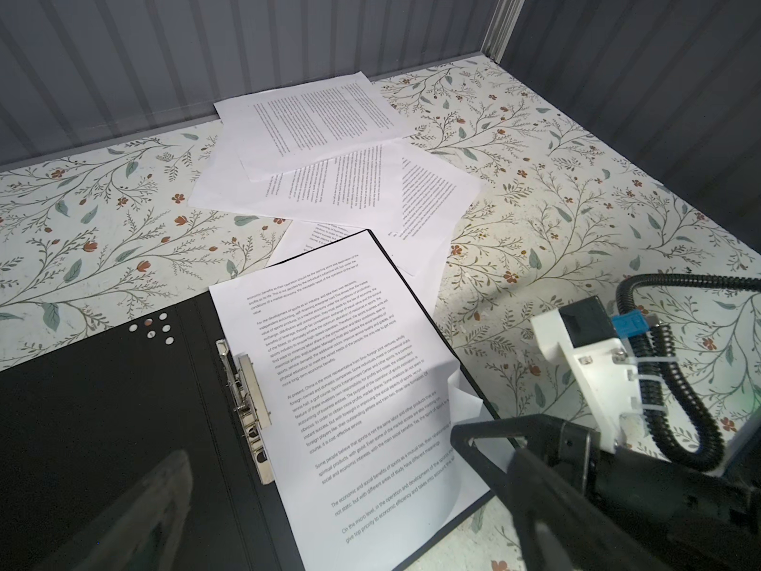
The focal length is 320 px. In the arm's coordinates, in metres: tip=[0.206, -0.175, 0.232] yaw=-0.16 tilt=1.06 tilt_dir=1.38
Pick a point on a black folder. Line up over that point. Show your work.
Black folder: pixel (85, 460)
Going straight down, the gripper lands at: (329, 502)
Error right in the picture ≈ -0.213 m
Error up in the picture ≈ 0.031 m
Picture right, in the arm's axes = (cos(yaw), sin(yaw)) = (cos(-0.16), sin(-0.16)) = (0.987, -0.159)
Picture up, in the arm's axes = (-sin(yaw), cos(yaw)) = (0.159, 0.987)
Move = error right × picture right + error up × picture up = -0.213 × (0.987, -0.159) + 0.031 × (0.159, 0.987) = (-0.205, 0.064) m
Target = tip + move = (0.206, -0.175) + (-0.205, 0.064) = (0.001, -0.111) m
Length of the move = √((-0.205)² + 0.064²) = 0.215 m
Lined up before the move (within 0.02 m)? 0.215 ≥ 0.02, so no
